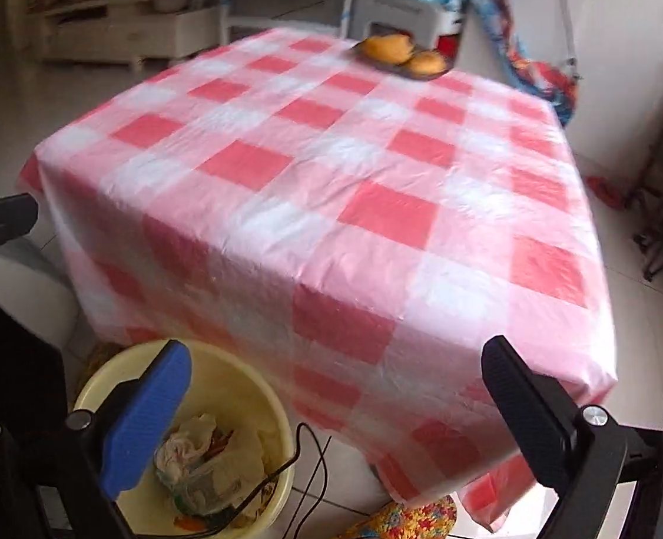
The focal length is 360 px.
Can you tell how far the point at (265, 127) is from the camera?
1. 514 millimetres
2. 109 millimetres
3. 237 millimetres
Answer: 3.
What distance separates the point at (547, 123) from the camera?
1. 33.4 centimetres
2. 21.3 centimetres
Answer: 1.
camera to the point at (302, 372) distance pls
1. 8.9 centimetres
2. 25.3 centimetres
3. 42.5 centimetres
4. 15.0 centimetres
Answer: 2.
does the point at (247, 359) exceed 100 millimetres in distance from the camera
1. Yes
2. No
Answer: 1.
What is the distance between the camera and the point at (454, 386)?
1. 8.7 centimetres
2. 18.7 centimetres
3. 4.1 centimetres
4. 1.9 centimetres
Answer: 2.
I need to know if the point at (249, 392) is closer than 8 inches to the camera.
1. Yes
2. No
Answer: 2.
